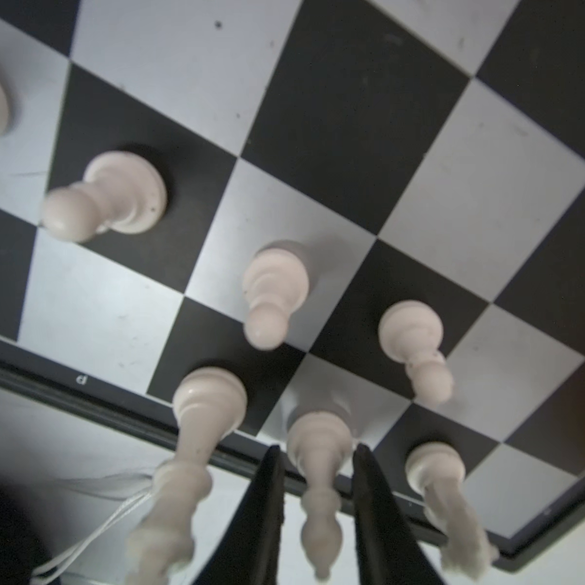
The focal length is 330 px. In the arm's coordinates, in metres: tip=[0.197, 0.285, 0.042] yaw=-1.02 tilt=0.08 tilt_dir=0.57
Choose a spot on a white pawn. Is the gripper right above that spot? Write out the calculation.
White pawn: at (117, 200)
Going straight down, the gripper lands at: (311, 464)
Gap right in the image ≈ -0.038 m
Gap up in the image ≈ 0.072 m
Image right, in the arm's axes = (cos(yaw), sin(yaw)) = (cos(-1.02), sin(-1.02)) = (0.523, -0.852)
Image up, in the arm's axes = (-sin(yaw), cos(yaw)) = (0.852, 0.523)
Move = gap right · image right + gap up · image up = -0.038 · (0.523, -0.852) + 0.072 · (0.852, 0.523) = (0.041, 0.070) m
Goal = tip + move = (0.197, 0.285) + (0.041, 0.070) = (0.238, 0.355) m
Length of the move = √(0.041² + 0.070²) = 0.081 m
Lined up (within 0.02 m)? 0.081 ≥ 0.02, so no
